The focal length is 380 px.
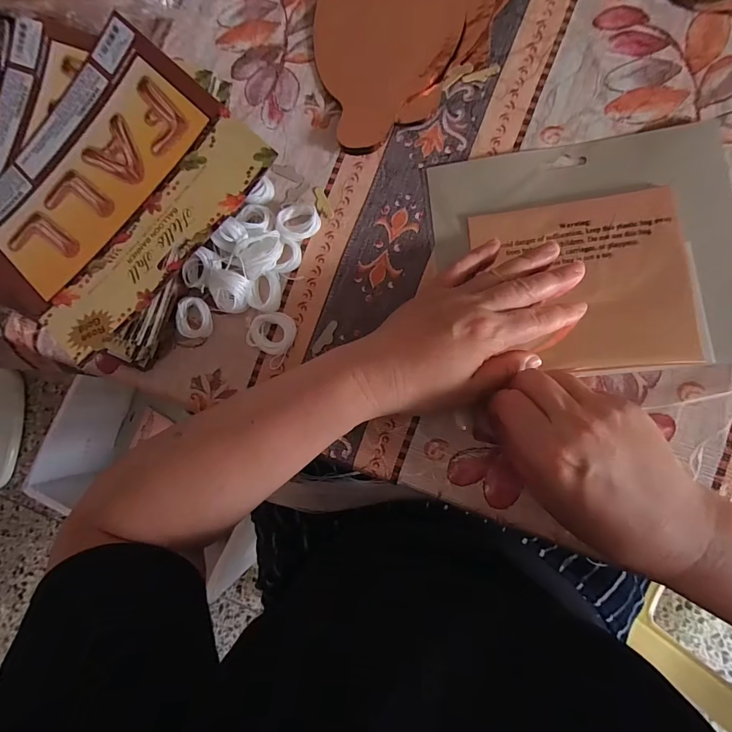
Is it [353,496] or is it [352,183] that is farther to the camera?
[353,496]

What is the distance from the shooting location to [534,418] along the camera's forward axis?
0.688ft

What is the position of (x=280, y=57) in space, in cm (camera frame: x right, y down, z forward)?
(-7.0, -25.3, 31.1)

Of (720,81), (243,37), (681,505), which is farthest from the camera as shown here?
(243,37)

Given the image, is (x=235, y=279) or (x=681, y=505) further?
(x=235, y=279)

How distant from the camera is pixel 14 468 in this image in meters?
1.049

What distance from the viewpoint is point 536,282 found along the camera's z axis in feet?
0.802

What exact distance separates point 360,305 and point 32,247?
0.237 metres

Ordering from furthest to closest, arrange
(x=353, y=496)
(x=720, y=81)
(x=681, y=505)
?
(x=353, y=496) > (x=720, y=81) > (x=681, y=505)

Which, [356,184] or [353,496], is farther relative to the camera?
[353,496]

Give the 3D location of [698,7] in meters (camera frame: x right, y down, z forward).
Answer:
(0.234, -0.252, 0.267)

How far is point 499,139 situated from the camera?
0.925ft

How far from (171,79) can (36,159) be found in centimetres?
11.8

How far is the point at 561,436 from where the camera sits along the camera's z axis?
0.198 metres

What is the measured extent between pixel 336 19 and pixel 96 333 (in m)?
0.305

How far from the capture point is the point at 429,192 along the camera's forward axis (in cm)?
28.6

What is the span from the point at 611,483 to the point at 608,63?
295mm

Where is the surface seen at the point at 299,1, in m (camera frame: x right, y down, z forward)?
(-0.054, -0.300, 0.313)

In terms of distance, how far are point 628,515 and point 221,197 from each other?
1.002 ft

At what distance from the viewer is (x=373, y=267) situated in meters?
0.286

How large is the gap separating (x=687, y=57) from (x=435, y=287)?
0.243 metres

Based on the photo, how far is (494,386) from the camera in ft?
0.789

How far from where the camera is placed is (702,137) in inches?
10.24
